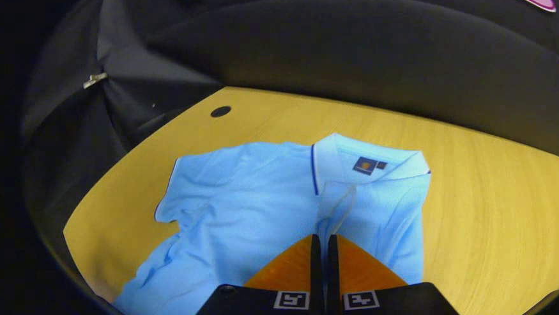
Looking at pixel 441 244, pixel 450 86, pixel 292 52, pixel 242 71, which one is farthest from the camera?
pixel 242 71

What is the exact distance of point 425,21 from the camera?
0.588ft

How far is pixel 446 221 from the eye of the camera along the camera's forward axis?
17.3 centimetres

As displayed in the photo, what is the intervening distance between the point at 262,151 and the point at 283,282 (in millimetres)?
260

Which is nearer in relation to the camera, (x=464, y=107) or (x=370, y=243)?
(x=370, y=243)

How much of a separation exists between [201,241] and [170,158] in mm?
220

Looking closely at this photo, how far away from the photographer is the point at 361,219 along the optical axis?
20.0cm

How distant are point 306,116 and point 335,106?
0.074 meters

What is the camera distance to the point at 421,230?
170 mm

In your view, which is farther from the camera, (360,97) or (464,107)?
(360,97)

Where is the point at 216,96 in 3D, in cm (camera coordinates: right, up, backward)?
(-18.5, 18.7, -54.0)

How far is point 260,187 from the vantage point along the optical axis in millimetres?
277

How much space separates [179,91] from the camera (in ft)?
1.883

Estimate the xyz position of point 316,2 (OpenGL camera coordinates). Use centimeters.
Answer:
(4.4, 28.9, -24.5)

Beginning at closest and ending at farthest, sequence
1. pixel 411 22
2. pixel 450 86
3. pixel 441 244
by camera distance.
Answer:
pixel 441 244 → pixel 411 22 → pixel 450 86

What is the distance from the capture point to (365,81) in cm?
34.6

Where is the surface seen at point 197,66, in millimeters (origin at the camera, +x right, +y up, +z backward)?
(-258, 292, -518)

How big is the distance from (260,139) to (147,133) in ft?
1.832

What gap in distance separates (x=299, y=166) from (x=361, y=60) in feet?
0.790

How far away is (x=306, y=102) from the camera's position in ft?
1.426

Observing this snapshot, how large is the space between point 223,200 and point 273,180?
7.7cm

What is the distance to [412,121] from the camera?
0.332 m

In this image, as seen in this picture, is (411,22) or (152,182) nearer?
(411,22)
